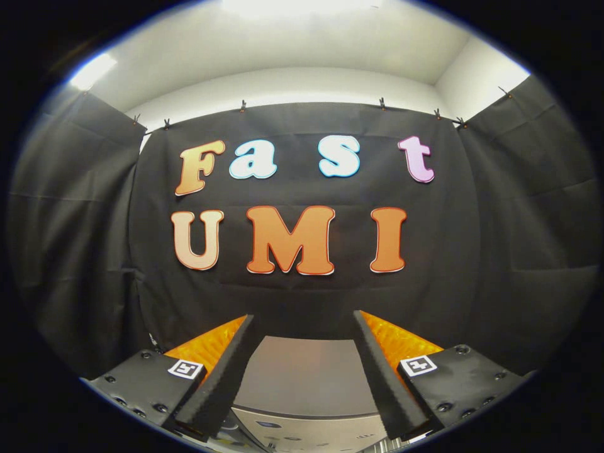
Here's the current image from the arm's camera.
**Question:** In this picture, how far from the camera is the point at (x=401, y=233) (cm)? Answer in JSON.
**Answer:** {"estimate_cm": 83.2}

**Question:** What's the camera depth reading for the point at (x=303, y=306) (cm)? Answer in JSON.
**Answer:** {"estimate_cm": 83.8}

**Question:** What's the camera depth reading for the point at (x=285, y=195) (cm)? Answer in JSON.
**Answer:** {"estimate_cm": 88.5}

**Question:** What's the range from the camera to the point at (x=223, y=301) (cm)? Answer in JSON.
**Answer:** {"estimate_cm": 86.5}

